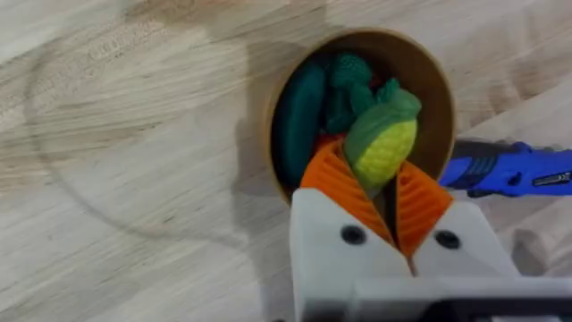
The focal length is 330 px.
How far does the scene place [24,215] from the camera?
0.281 meters

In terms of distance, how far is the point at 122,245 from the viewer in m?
0.300

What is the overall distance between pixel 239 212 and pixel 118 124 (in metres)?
0.134

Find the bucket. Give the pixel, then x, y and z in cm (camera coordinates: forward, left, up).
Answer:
(431, 80), at (24.2, -11.0, 6.2)

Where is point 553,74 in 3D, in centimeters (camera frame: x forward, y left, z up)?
(36.1, -30.0, 10.0)

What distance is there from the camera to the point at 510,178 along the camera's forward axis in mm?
322

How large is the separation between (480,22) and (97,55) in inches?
14.59

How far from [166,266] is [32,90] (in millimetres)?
190

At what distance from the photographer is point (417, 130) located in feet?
0.853

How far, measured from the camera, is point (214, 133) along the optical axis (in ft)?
0.991

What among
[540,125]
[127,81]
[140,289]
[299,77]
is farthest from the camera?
[540,125]

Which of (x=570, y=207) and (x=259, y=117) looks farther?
(x=570, y=207)

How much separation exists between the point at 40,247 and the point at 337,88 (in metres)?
0.289

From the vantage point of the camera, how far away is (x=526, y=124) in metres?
0.363

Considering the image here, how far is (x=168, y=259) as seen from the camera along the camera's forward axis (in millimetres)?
309

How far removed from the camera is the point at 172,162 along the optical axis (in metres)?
0.299

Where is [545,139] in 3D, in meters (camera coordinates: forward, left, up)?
(0.371, -0.299, 0.028)

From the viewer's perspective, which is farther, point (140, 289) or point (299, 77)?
point (140, 289)
